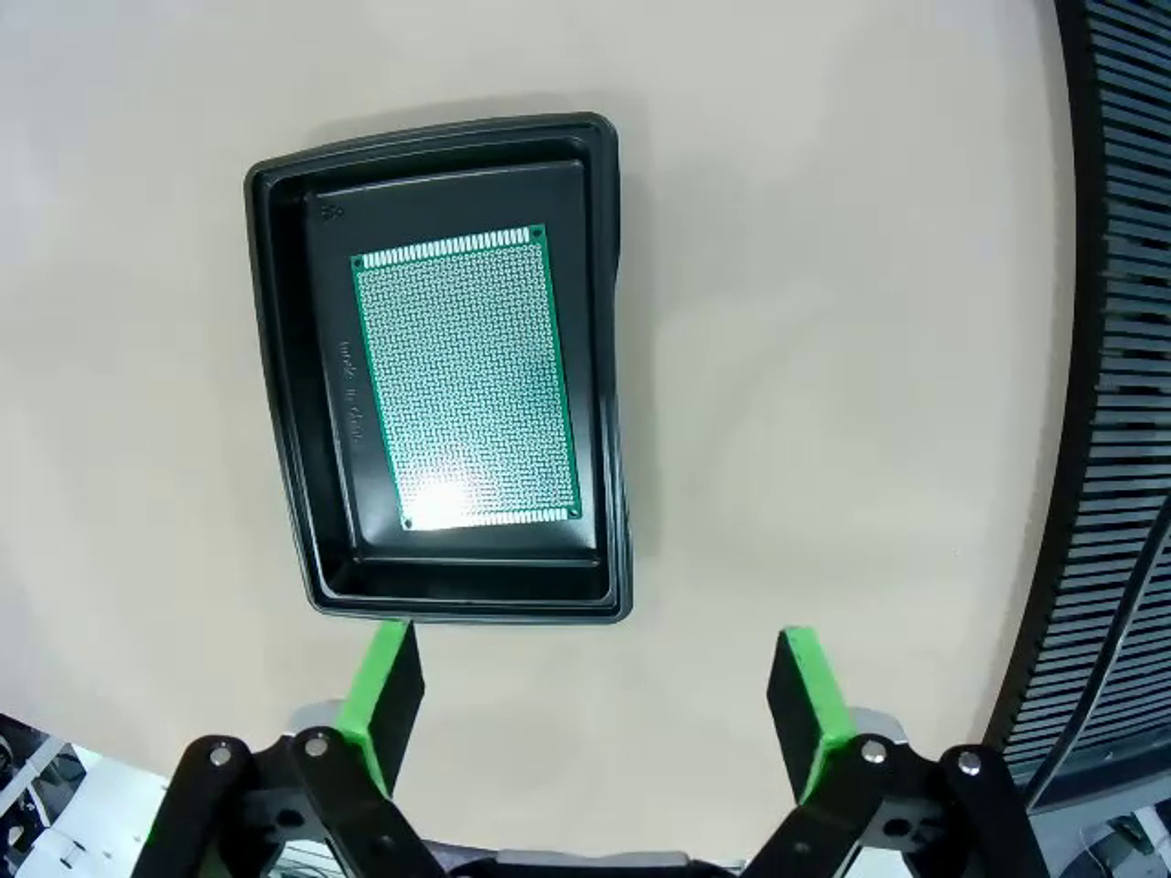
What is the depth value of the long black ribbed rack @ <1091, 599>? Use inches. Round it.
The long black ribbed rack @ <1091, 599> is at a depth of 9in.

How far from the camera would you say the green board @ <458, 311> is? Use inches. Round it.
The camera is separated from the green board @ <458, 311> by 10in.

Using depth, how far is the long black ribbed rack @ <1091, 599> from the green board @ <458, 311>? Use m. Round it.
The actual distance between the long black ribbed rack @ <1091, 599> and the green board @ <458, 311> is close to 0.32m.

